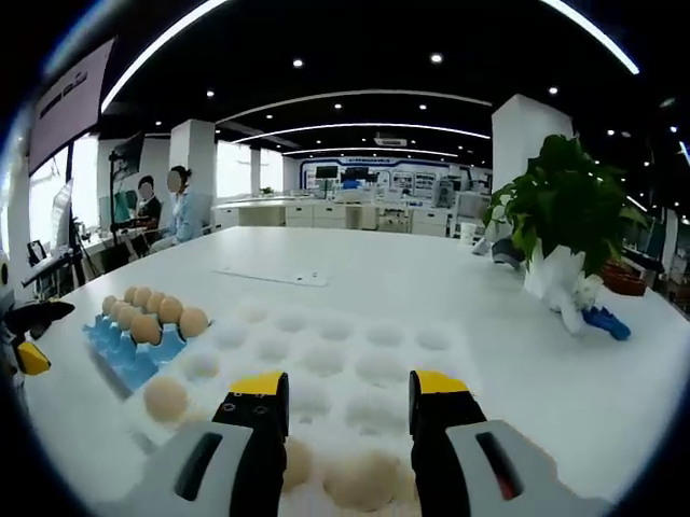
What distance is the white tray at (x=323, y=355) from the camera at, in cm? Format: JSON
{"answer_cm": 20.7}
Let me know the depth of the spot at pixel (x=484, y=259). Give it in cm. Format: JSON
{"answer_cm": 65.2}
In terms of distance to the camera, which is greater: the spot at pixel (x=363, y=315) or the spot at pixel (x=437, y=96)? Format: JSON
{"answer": "spot at pixel (x=437, y=96)"}
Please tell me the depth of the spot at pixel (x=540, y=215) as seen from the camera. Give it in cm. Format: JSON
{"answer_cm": 27.9}
